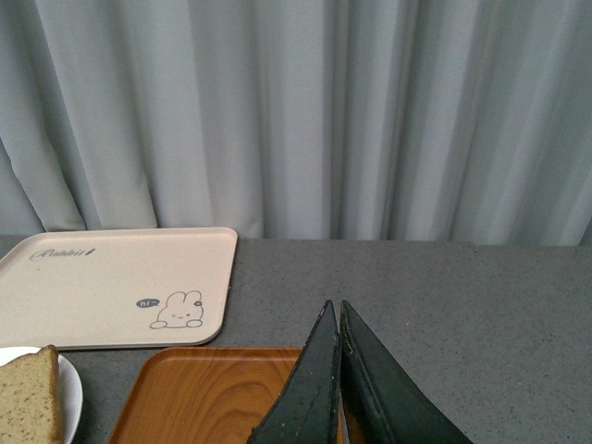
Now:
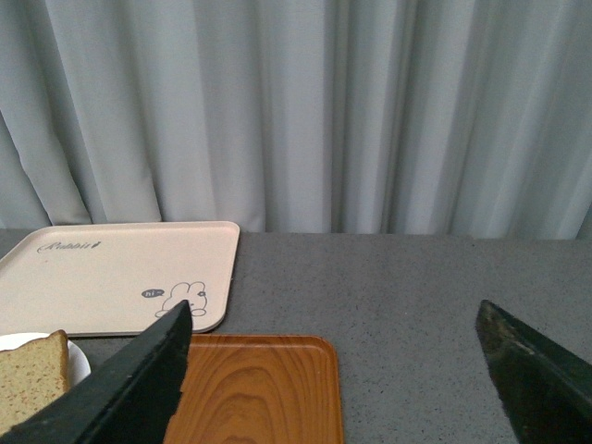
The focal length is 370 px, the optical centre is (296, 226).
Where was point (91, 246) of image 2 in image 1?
[85, 253]
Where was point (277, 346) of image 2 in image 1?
[275, 359]
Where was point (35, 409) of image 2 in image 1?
[22, 431]
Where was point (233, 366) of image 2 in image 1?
[230, 381]
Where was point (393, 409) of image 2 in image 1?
hidden
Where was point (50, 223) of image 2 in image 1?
[43, 229]
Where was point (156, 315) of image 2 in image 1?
[151, 327]
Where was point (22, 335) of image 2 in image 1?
[11, 349]
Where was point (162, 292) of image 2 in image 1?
[157, 302]
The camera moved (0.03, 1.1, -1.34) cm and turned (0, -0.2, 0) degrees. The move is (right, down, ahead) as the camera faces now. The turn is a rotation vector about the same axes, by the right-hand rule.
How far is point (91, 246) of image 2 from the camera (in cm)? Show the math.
In image 1: (85, 253)
Lens distortion: small
Without the rotation = (85, 253) rotated by (0, 0.2, 0) degrees = (87, 253)
Shift in y = 253 - 246 = 7 px, too small to triangulate
Depth: about 64.6 cm
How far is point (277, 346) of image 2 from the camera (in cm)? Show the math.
In image 1: (275, 359)
Lens distortion: small
Without the rotation = (275, 359) rotated by (0, 0.2, 0) degrees = (276, 359)
Shift in y = 359 - 346 = 13 px
Pixels from centre = 359 - 226 = 133 px
Depth = (focal length * move down - pixels from centre * move ahead) / shift = (370 * 1.1 - 133 * (-1.34)) / 13 = (407 - (-178.22)) / 13 = 585.22 / 13 = 45.0 cm
